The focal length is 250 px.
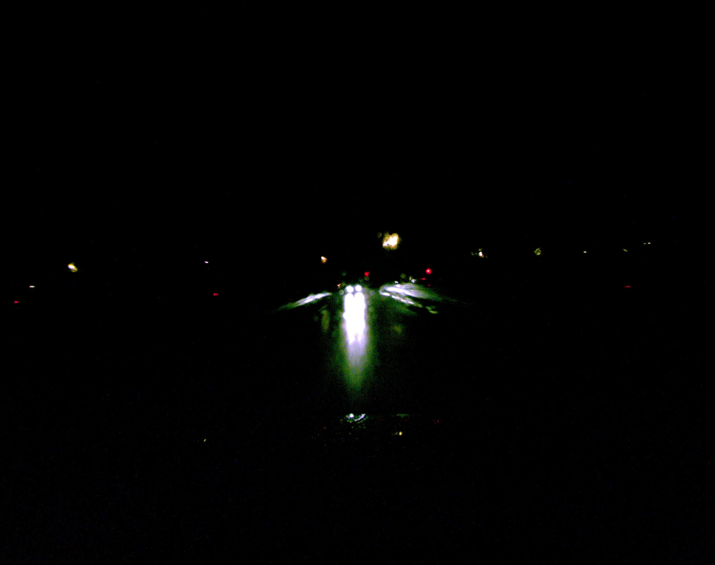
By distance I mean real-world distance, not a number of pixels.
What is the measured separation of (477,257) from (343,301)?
48.9 metres

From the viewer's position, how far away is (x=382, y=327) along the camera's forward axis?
911 centimetres

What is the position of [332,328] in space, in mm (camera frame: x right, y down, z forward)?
(-973, 1590, 9229)

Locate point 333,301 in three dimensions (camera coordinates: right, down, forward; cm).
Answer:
(-236, 154, 2342)

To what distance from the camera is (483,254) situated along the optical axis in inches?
2410

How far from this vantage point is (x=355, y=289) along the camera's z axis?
38119 millimetres

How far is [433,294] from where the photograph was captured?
1230cm

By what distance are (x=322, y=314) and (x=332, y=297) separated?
15527mm

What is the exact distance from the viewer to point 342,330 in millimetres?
8930

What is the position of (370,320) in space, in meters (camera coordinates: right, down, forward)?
(0.50, 1.53, 11.04)

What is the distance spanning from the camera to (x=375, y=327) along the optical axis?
30.7 feet

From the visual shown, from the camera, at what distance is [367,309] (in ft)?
49.7

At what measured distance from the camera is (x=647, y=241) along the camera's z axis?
2453cm

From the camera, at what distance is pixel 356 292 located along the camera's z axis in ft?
125

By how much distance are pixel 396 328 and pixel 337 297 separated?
69.8 ft
